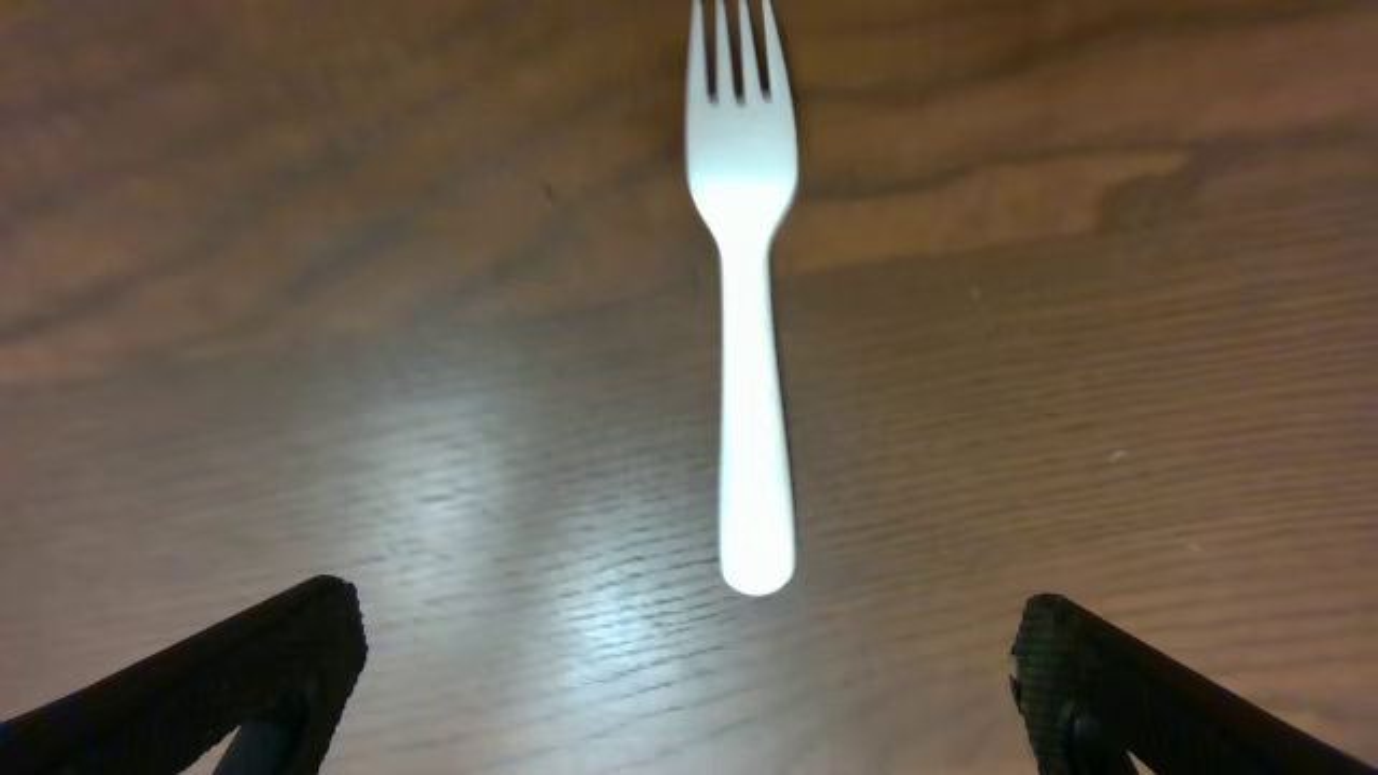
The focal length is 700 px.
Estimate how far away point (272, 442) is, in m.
0.197
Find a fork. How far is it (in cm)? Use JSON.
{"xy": [739, 125], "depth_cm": 16.5}
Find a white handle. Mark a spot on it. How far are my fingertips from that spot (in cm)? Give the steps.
Where the fingertips would meet: at (681, 641), depth ≈ 9.5 cm
White handle: at (754, 494), depth ≈ 20.0 cm
Forward = object depth - fingertip depth = 20.0 - 9.5 = 10.5 cm
Right of the fingertips ≈ 2.1 cm
Down from the fingertips ≈ -0.4 cm
Straight-line distance = √(forward² + right² + down²) = √(10.5² + 2.1² + (-0.4)²) = 10.7 cm
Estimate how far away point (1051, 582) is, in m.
0.214
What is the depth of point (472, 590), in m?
0.214
